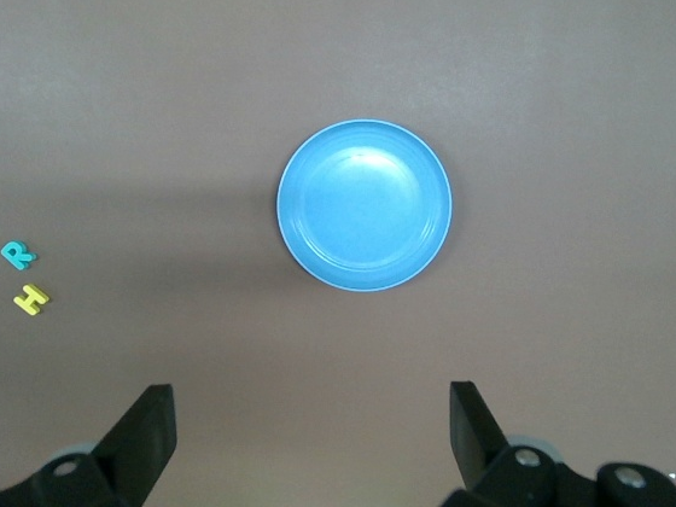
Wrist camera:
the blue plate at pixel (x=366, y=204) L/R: right
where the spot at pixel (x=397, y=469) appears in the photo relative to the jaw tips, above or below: below
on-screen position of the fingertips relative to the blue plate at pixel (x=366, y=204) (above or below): below
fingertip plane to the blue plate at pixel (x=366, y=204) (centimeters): 38.8
